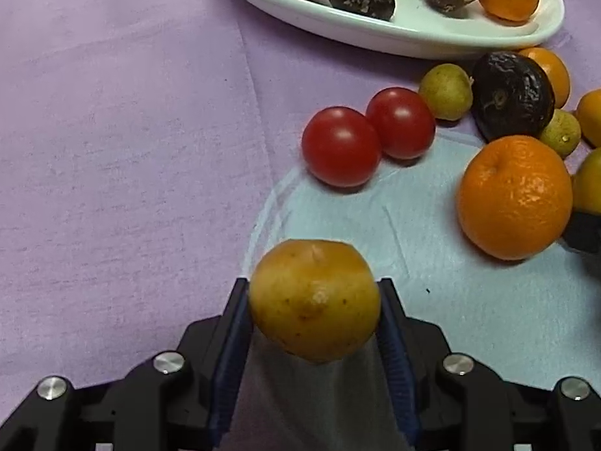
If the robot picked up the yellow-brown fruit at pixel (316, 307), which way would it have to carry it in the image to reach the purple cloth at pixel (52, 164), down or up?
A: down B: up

B: up

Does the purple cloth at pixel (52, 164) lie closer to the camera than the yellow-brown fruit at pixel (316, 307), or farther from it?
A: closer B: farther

B: farther

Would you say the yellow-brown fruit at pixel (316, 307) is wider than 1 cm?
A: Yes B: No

A: Yes

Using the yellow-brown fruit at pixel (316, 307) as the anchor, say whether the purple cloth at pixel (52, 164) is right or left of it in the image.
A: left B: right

A: left

